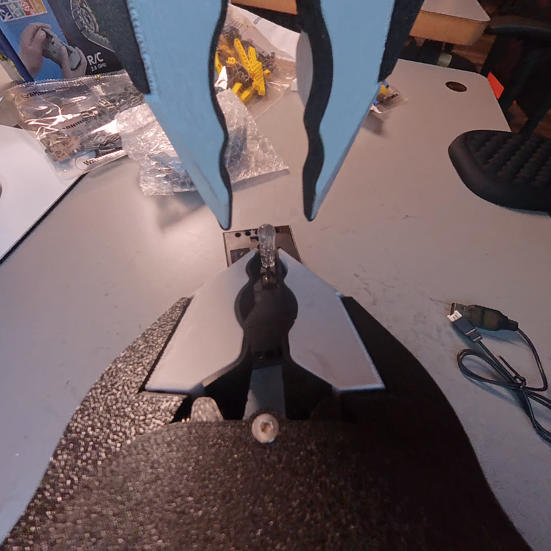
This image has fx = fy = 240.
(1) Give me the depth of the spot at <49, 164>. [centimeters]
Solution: Roughly 24.1 cm.
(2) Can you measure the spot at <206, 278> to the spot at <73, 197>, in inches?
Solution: roughly 6.3 in
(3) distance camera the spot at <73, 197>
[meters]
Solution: It's roughly 0.226 m from the lens.
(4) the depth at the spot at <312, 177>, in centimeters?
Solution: It's about 11.1 cm away.
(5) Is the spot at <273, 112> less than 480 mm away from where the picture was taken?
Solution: yes
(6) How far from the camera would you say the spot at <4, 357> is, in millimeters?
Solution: Its depth is about 153 mm.
